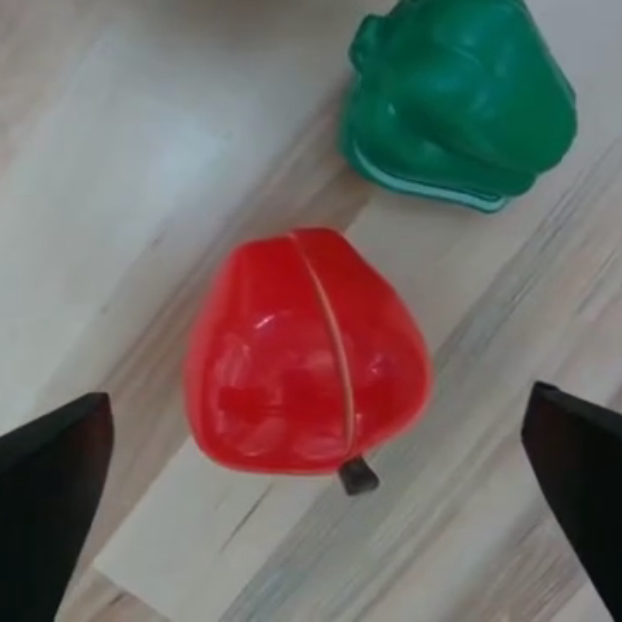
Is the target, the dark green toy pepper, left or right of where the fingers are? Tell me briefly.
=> Right, as far as I can tell.
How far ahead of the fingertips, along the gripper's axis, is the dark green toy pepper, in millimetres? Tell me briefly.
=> The dark green toy pepper: 31mm.
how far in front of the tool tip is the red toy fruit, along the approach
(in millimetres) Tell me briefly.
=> 11mm.
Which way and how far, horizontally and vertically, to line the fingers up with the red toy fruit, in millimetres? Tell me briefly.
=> About 0mm left and 6mm up.
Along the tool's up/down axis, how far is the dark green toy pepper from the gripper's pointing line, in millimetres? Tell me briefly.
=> Around 54mm up, I think.
